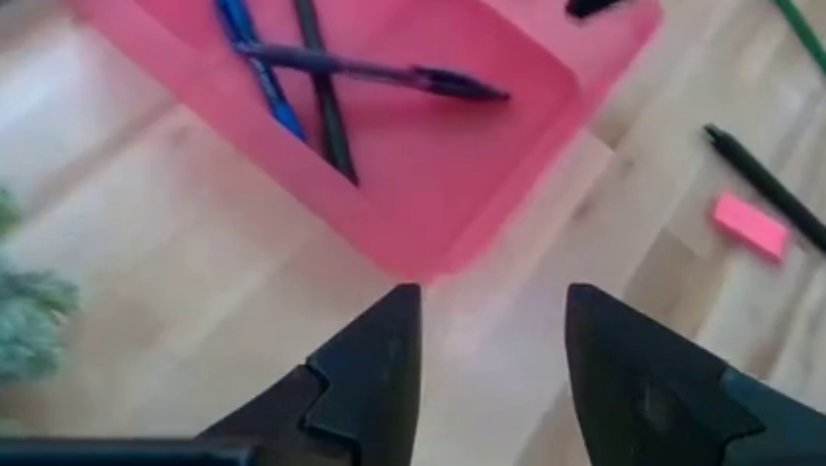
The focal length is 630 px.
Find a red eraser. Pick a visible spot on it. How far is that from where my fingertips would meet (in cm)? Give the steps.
Where the fingertips would meet: pixel (505, 317), depth ≈ 11.0 cm
Red eraser: pixel (743, 221), depth ≈ 35.4 cm
Ahead = object depth - fingertip depth = 35.4 - 11.0 = 24.4 cm
Right of the fingertips ≈ 15.7 cm
Down from the fingertips ≈ -1.1 cm
Straight-line distance = sqrt(ahead^2 + right^2 + down^2) = sqrt(24.4^2 + 15.7^2 + (-1.1)^2) = 29.0 cm
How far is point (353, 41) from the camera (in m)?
0.341
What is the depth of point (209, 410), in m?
0.254
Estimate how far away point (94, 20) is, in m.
0.298
